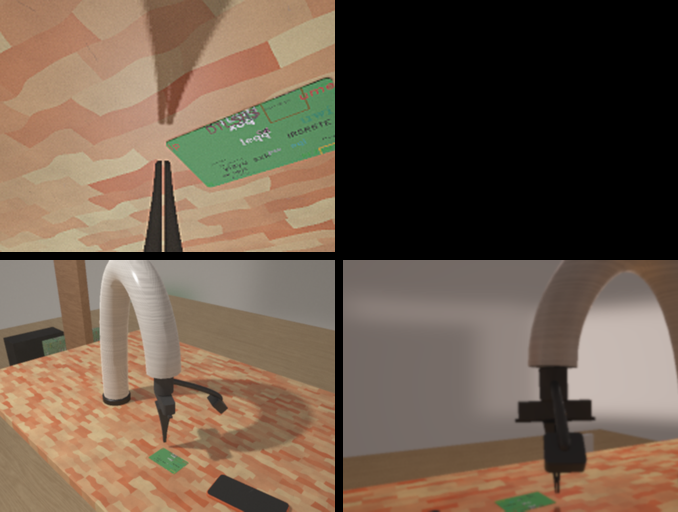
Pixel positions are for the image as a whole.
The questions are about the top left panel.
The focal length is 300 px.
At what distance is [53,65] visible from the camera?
12.8 centimetres

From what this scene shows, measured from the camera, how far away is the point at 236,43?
11.9cm

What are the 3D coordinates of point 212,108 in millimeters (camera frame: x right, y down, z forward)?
(22, -9, 145)

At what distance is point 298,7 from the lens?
0.354 ft

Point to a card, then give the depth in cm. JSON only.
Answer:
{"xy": [266, 136], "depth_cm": 15.8}

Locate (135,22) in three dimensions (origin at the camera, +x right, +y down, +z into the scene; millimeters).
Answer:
(-12, -39, 113)

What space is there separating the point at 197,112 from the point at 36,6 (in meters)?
0.083

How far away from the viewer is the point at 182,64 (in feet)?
0.415

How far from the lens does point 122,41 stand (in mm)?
119

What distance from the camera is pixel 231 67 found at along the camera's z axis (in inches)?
5.00

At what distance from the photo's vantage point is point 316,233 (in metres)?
0.244

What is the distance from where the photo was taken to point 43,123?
0.509ft
